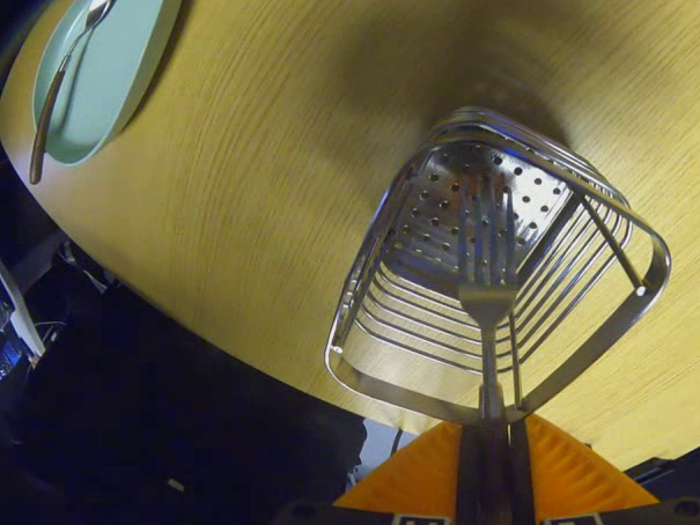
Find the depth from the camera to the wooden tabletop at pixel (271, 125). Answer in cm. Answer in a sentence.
Its depth is about 18.5cm.
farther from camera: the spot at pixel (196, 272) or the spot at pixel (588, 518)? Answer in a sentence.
I'd go with the spot at pixel (196, 272).
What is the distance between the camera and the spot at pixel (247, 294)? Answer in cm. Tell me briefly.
Depth: 24.8cm.
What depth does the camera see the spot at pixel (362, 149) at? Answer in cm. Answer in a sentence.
It's about 17.4cm away.
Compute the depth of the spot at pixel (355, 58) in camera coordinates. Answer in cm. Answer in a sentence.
The spot at pixel (355, 58) sits about 15.4cm away.
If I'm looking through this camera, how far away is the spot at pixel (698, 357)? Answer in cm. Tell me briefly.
Estimated at 16.9cm.
